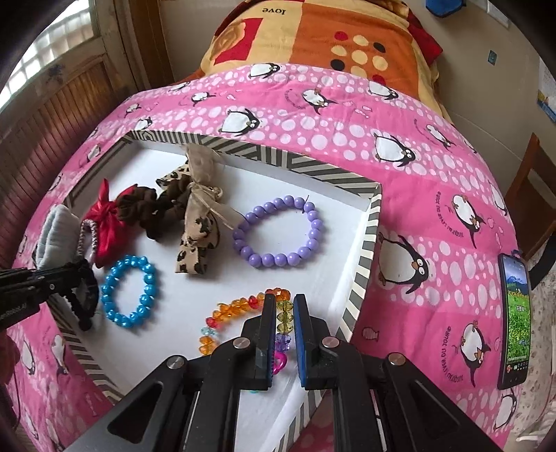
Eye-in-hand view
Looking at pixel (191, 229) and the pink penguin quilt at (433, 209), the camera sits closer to pixel (191, 229).
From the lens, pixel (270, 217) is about 0.18 m away.
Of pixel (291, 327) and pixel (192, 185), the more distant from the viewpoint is pixel (192, 185).
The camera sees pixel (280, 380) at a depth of 0.12 m.
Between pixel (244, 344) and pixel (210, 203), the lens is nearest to pixel (244, 344).
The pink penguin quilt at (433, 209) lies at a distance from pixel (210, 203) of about 0.21 m.
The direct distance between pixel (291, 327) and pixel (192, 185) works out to 0.13 m.
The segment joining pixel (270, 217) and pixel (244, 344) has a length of 0.12 m.
